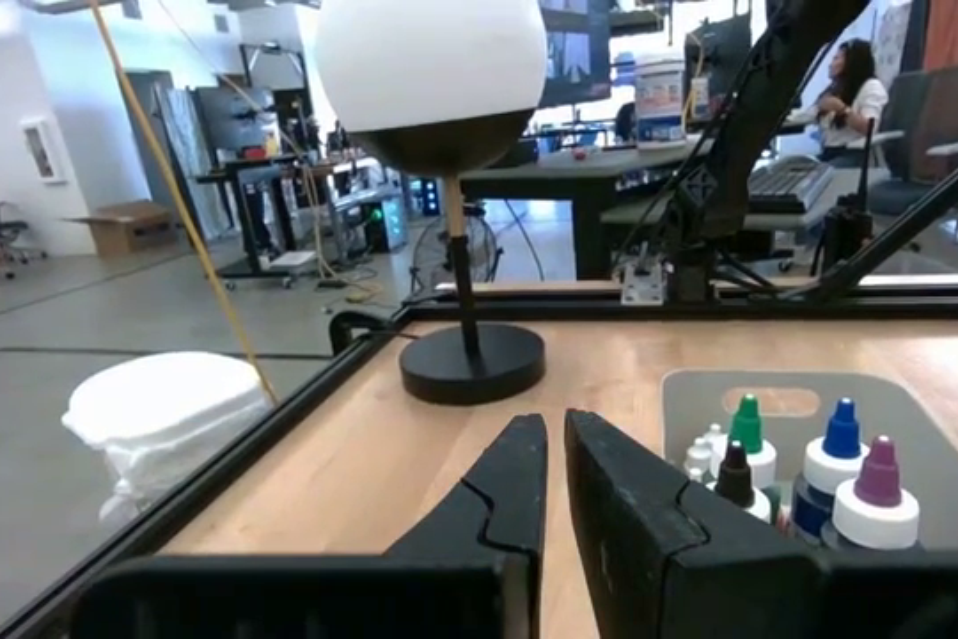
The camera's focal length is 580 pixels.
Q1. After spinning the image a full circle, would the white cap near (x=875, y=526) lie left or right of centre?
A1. Right.

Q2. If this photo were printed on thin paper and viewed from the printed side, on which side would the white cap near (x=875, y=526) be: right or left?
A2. Right.

